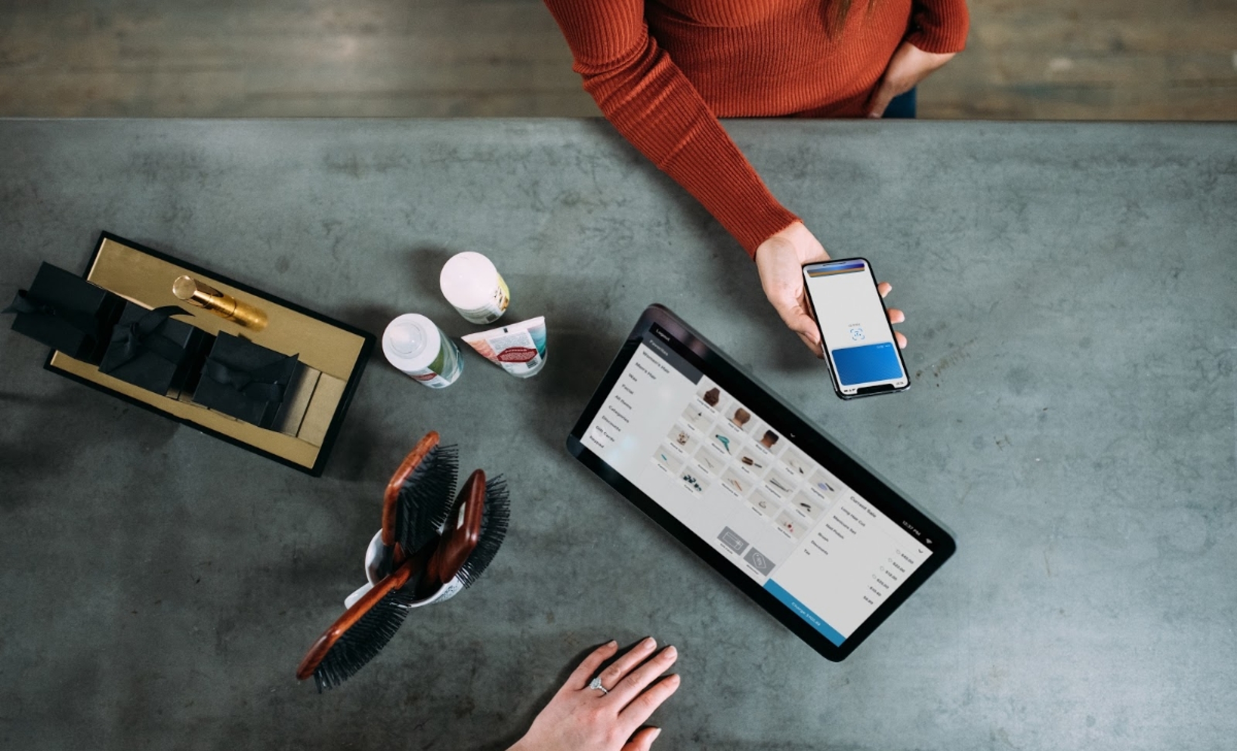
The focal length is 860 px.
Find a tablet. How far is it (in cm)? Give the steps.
Pixel: (756, 487)
Opposite edges: (607, 373), (901, 603)
Span in the image = √((901 - 607)² + (603 - 373)²) = 373 px
Physical span ≈ 35.4 cm
Depth = focal length × physical span / span in the image = 860 × 35.4 / 373 = 81.6 cm
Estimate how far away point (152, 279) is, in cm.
96.0
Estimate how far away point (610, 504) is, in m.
0.921
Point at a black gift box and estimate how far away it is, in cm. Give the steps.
Pixel: (156, 350)
Opposite edges: (110, 343), (206, 357)
Span in the image = √((206 - 110)² + (357 - 343)²) = 97 px
Physical span ≈ 9.6 cm
Depth = focal length × physical span / span in the image = 860 × 9.6 / 97 = 85.1 cm
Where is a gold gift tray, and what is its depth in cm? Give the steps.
Pixel: (278, 334)
Opposite edges: (85, 277), (345, 411)
Span in the image = √((345 - 85)² + (411 - 277)²) = 292 px
Physical span ≈ 31.7 cm
Depth = focal length × physical span / span in the image = 860 × 31.7 / 292 = 93.4 cm
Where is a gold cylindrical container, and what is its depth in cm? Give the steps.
Pixel: (218, 302)
Opposite edges: (172, 282), (265, 325)
Span in the image = √((265 - 172)² + (325 - 282)²) = 102 px
Physical span ≈ 10.4 cm
Depth = focal length × physical span / span in the image = 860 × 10.4 / 102 = 87.7 cm
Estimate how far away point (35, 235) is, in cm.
98.8
